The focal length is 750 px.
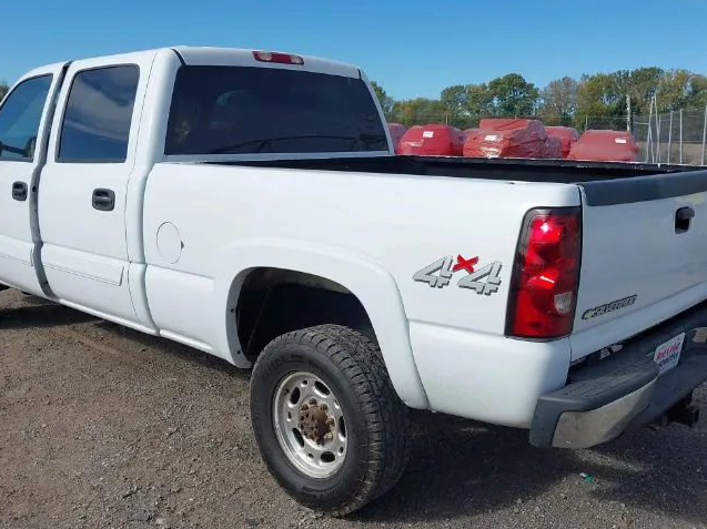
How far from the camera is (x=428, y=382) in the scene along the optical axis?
9.35ft

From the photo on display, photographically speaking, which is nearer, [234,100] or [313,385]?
[313,385]

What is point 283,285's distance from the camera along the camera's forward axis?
12.3 feet

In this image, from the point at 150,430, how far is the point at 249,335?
88cm

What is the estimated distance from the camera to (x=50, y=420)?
4.30 metres

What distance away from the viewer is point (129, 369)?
506 centimetres

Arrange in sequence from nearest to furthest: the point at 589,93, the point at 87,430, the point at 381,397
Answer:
the point at 381,397 → the point at 87,430 → the point at 589,93

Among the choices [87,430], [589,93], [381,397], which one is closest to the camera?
[381,397]

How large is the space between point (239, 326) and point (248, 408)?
90 cm

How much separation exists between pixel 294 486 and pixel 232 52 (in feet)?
8.13

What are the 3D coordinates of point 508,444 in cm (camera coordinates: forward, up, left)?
(402, -97, -84)

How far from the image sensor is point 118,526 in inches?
127

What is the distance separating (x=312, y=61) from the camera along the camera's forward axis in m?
4.80

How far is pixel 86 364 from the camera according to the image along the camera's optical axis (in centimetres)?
518

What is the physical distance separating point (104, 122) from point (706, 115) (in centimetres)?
1493

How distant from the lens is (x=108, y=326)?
6089mm

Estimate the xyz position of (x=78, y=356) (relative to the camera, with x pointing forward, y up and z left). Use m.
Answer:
(5.35, -0.65, 1.94)

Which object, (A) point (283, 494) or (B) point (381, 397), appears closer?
(B) point (381, 397)

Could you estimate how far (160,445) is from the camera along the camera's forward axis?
4.00 m

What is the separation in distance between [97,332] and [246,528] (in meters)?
3.17

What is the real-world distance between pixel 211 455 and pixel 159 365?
1.42 m

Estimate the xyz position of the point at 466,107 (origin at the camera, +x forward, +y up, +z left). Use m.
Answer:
(43.58, 9.10, -6.55)
